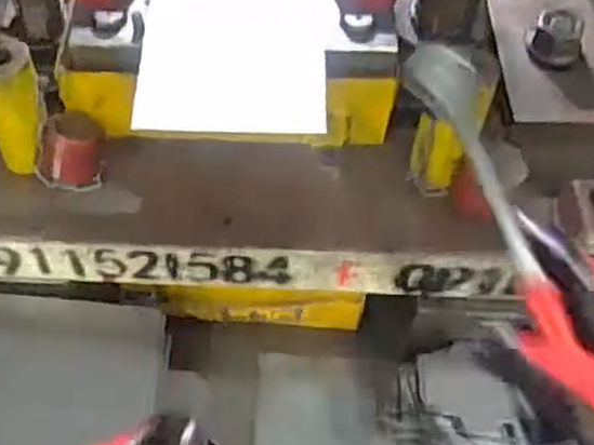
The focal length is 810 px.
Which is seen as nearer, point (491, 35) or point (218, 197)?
point (218, 197)

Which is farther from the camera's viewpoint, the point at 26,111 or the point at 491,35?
the point at 491,35

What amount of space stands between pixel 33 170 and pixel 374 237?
250 millimetres

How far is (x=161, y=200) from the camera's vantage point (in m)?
0.568

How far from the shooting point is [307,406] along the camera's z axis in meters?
0.622

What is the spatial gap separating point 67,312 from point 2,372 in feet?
0.239

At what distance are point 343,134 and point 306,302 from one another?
13.3 centimetres

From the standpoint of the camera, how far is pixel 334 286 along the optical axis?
1.911 feet

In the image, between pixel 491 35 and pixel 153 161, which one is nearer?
pixel 153 161

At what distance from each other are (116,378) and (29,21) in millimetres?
309

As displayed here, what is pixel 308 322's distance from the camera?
2.092 feet

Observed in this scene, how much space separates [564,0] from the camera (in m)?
0.682

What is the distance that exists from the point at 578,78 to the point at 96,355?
44.2 cm

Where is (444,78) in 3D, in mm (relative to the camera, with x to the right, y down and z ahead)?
(73, -73, 429)

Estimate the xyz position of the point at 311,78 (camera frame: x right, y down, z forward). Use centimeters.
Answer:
(0.8, -9.3, 53.5)

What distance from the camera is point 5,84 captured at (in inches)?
20.38

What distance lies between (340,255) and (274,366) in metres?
0.132

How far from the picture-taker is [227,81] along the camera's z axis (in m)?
0.533

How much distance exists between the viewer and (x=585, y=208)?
548 millimetres

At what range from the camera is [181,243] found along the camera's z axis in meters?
0.557

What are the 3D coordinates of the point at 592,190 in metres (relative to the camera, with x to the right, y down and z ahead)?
(0.185, -0.019, 0.545)
